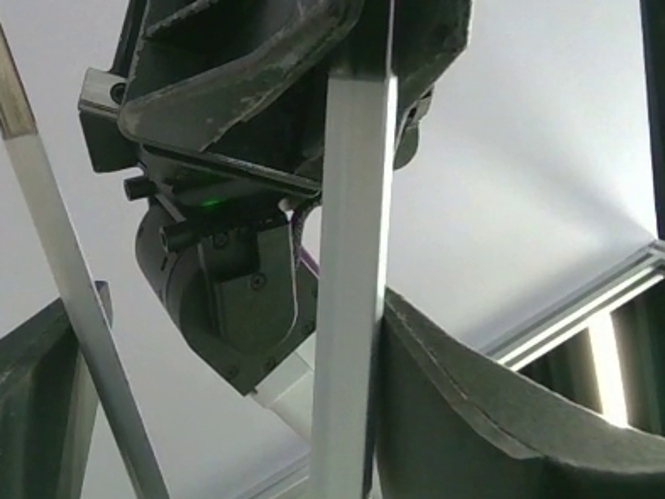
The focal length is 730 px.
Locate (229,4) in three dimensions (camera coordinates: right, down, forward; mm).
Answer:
(-23, -54, 157)

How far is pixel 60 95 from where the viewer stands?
0.584 m

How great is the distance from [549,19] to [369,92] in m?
0.705

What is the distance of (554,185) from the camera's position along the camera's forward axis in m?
0.864

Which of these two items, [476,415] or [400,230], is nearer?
[476,415]

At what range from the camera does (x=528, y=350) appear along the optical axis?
3.081 feet

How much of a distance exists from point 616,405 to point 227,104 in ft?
13.824

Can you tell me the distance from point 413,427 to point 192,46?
4.22 inches

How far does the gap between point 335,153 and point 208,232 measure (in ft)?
0.510

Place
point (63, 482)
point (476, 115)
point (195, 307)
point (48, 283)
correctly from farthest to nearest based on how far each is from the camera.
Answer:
point (476, 115)
point (48, 283)
point (195, 307)
point (63, 482)

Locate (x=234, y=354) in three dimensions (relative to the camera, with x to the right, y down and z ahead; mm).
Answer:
(-39, 41, 286)

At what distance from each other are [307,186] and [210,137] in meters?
0.040

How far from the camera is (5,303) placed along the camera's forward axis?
2.038 feet

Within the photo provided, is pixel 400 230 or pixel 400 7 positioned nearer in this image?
pixel 400 7

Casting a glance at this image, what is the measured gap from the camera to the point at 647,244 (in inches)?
38.57

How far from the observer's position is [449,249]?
841mm

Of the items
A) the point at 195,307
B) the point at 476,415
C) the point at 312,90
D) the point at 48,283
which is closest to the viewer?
the point at 476,415

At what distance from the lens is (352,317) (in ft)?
0.410

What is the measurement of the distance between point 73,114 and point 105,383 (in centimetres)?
52.4

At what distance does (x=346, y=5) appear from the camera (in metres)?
0.110

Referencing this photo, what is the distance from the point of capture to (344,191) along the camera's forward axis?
0.122 meters

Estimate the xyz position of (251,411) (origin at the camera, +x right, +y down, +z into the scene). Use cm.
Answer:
(-9.0, 17.5, 79.5)
